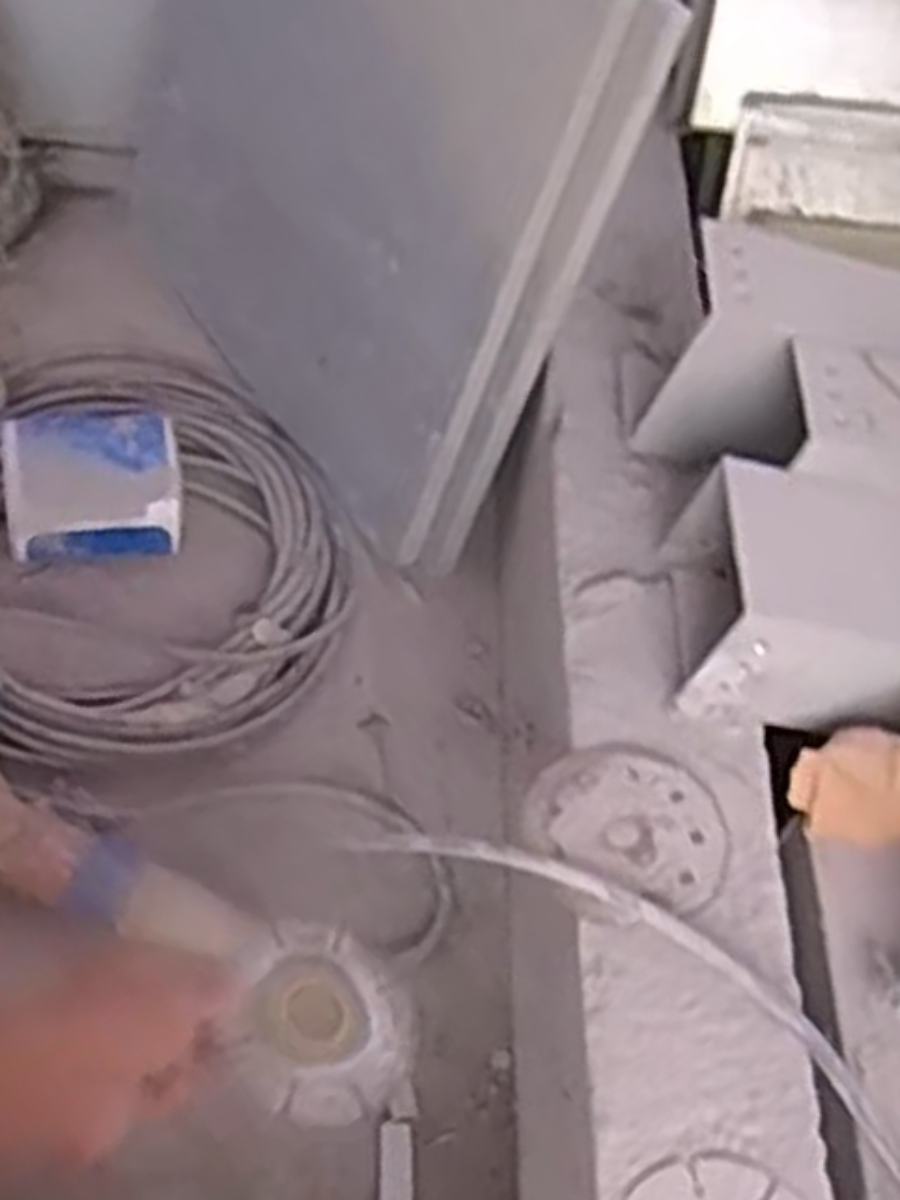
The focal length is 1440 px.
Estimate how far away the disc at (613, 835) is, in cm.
74.7
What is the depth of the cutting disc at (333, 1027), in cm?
68.1
